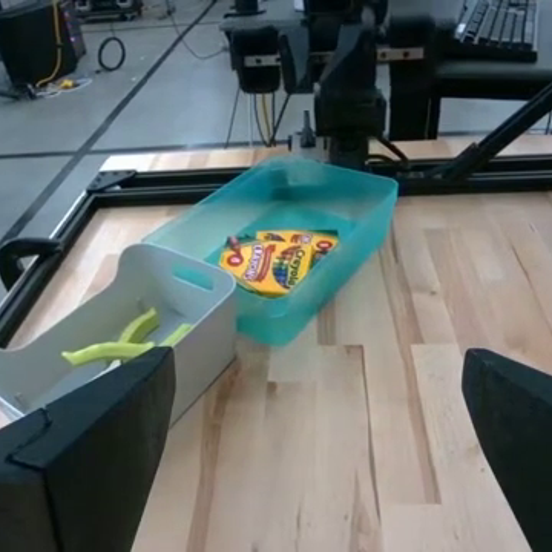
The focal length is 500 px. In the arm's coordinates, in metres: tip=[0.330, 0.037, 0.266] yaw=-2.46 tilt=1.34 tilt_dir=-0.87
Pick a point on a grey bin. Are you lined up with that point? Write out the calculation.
Grey bin: at (169, 282)
Spot straight below the gripper: below the picture
Gap right in the picture ≈ -0.133 m
Gap up in the picture ≈ 0.337 m
Picture right, in the arm's axes = (cos(yaw), sin(yaw)) = (cos(-2.46), sin(-2.46)) = (-0.777, -0.630)
Picture up, in the arm's axes = (-sin(yaw), cos(yaw)) = (0.630, -0.777)
Move = gap right × picture right + gap up × picture up = -0.133 × (-0.777, -0.630) + 0.337 × (0.630, -0.777) = (0.316, -0.178) m
Target = tip + move = (0.330, 0.037) + (0.316, -0.178) = (0.646, -0.141) m
Distance to move = √(0.316² + (-0.178)²) = 0.363 m
Lined up (within 0.02 m)? 0.363 ≥ 0.02, so no
